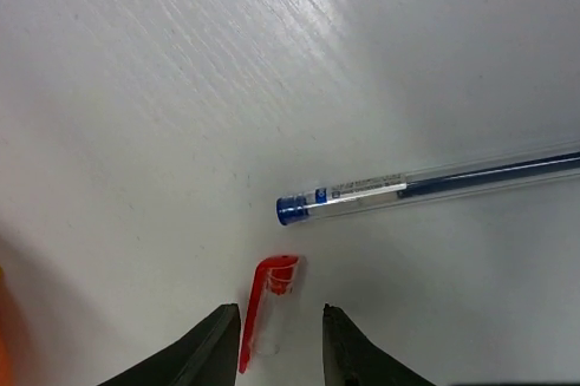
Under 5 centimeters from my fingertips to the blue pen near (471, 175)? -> no
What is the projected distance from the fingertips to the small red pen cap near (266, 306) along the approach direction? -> 0.7 centimeters or so.
